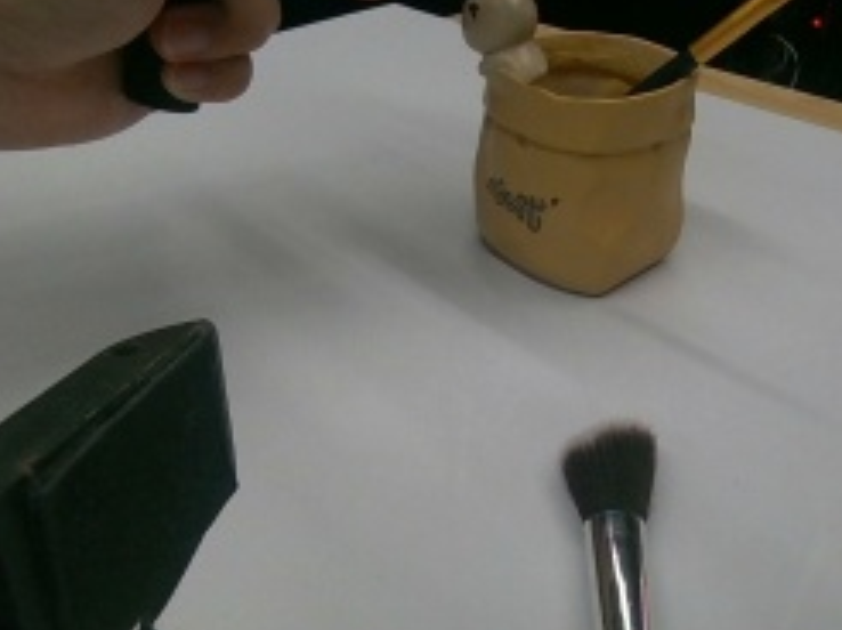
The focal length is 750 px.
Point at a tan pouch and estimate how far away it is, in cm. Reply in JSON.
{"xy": [583, 148], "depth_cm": 24.7}
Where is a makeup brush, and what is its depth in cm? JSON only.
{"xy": [610, 457], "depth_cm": 19.8}
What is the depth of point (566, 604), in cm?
18.1
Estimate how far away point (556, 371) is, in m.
0.250
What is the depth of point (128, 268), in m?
0.301
